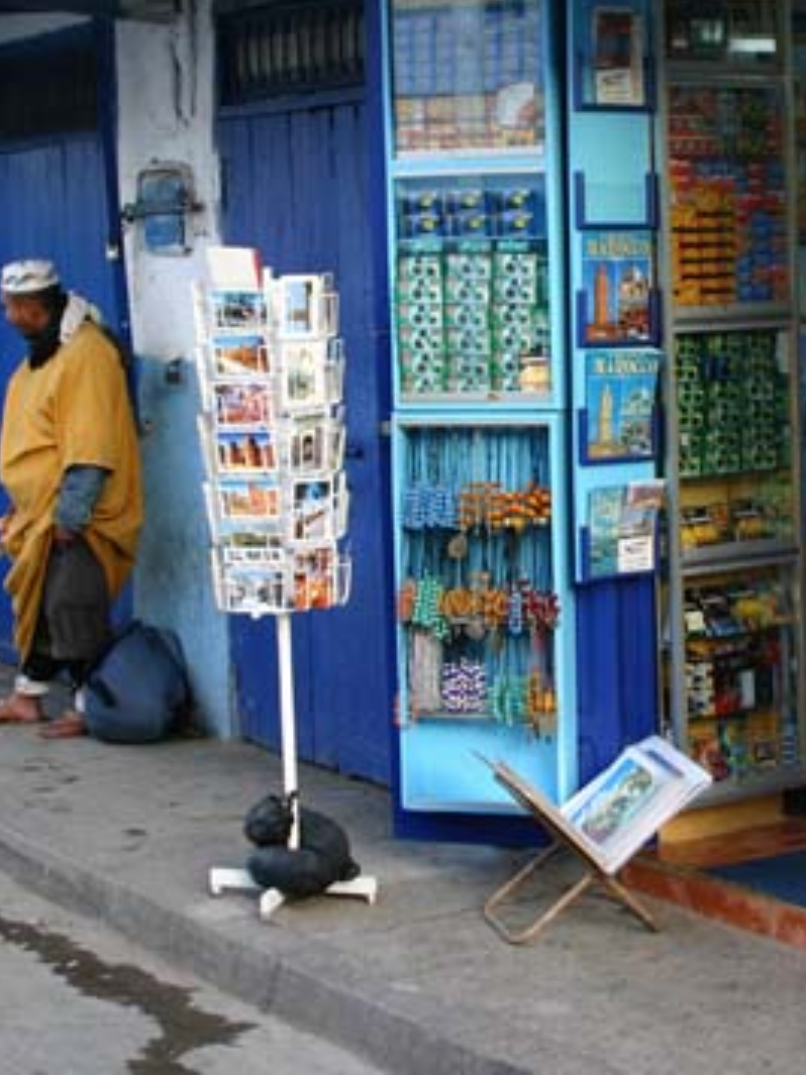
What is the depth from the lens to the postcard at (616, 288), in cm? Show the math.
Edges: (616, 230), (616, 347)
True span parallel to the image plane ~ 33.9 cm
Apparent span = 347 - 230 = 117 px
Focal length ~ 2470 px
Depth = focal length * true span / apparent span = 2470 * 33.9 / 117 = 715.7 cm
